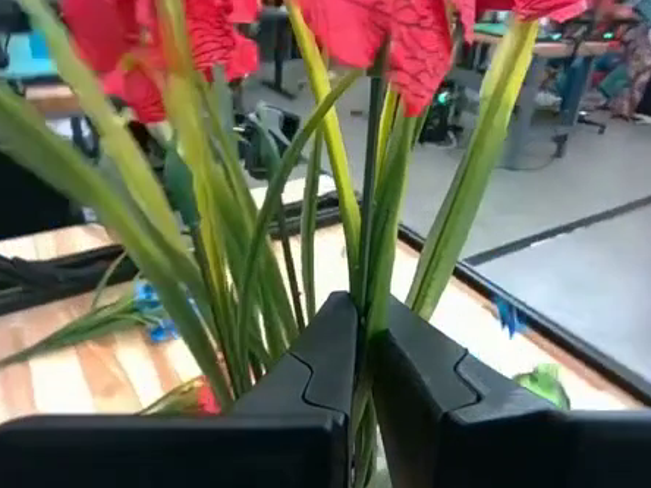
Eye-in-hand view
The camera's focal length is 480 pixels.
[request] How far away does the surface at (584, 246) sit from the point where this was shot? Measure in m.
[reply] 2.50 m.
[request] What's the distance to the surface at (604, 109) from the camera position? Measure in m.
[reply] 4.62 m.
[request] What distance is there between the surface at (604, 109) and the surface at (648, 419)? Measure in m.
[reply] 5.49 m.
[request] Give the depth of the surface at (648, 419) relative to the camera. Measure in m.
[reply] 0.04 m.
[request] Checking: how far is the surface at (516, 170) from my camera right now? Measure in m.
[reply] 3.37 m.
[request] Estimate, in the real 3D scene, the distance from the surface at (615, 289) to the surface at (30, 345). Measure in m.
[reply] 2.35 m.
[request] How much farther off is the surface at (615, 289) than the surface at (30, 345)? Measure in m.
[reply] 1.65 m.
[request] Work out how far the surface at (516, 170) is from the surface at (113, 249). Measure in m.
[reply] 3.21 m.
